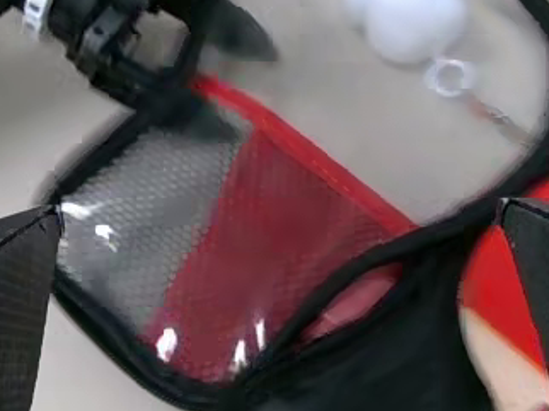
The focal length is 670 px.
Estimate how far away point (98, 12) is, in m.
0.33
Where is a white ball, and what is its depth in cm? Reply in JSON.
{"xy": [406, 5], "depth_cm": 35.5}
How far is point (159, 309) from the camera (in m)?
0.28
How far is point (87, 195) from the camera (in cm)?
30.3
